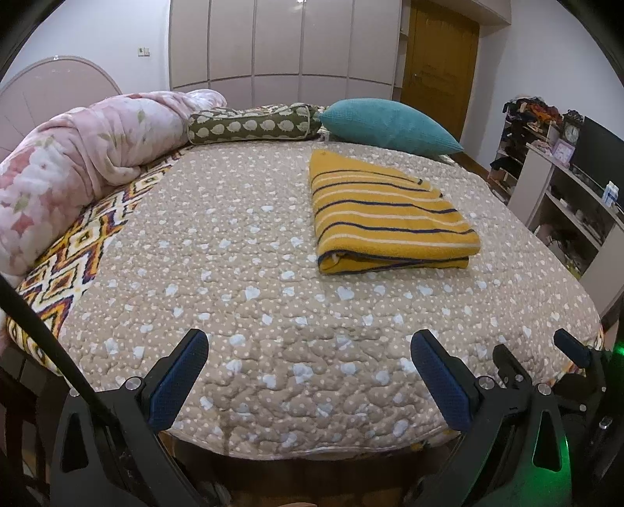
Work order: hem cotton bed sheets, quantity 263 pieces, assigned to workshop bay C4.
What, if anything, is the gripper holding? The gripper is not holding anything.
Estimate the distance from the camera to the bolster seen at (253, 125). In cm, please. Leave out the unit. 59.4
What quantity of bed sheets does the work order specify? The work order specifies 263 pieces.
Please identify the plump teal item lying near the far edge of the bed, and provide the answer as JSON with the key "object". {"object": "pillow"}
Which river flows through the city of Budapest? The Danube flows through Budapest.
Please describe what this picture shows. The picture shows a bedroom in which a bed with a heart-patterned cover holds pillows, a floral bedcover and a folded striped textile, with the open jaws of a gripper in the foreground.
